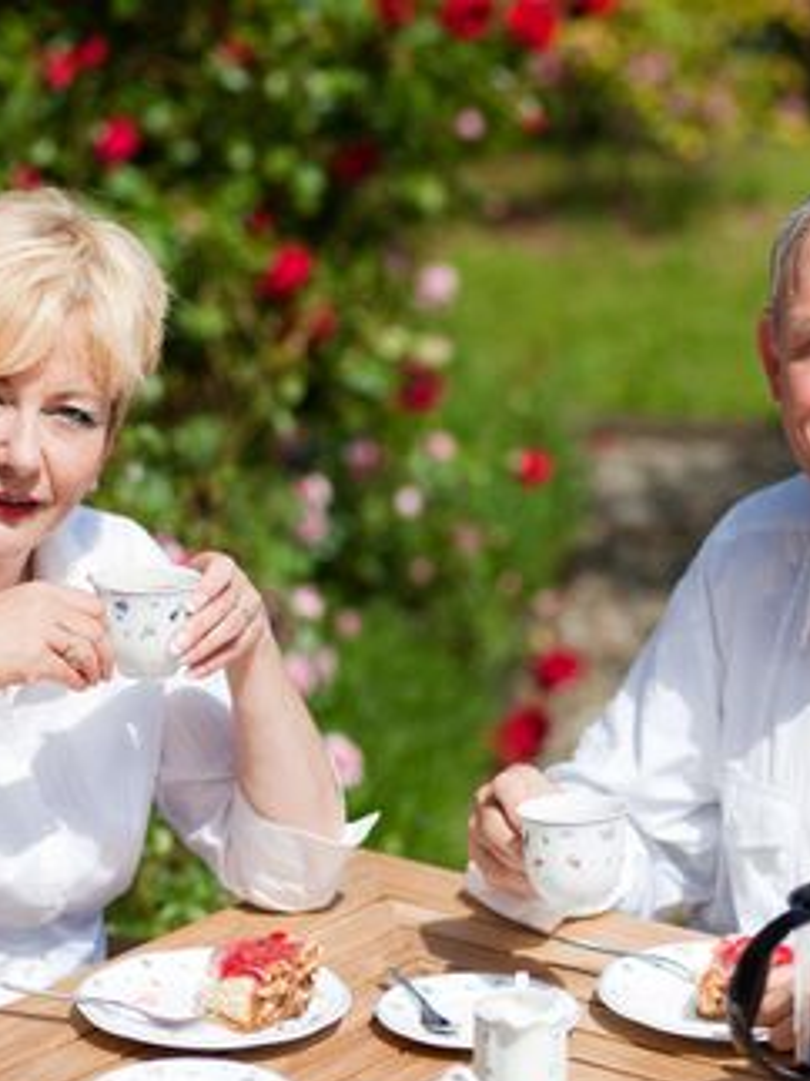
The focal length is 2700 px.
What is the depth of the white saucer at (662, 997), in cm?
271.5
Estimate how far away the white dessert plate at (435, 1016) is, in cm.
269.7
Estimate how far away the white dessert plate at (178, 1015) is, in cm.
268.4
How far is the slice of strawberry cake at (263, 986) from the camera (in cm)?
263.7
